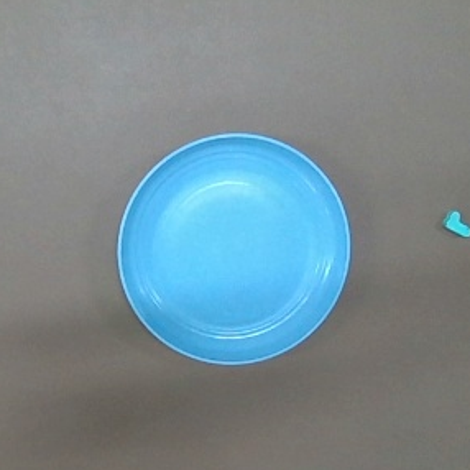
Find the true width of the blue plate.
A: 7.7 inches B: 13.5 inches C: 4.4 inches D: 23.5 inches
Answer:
A
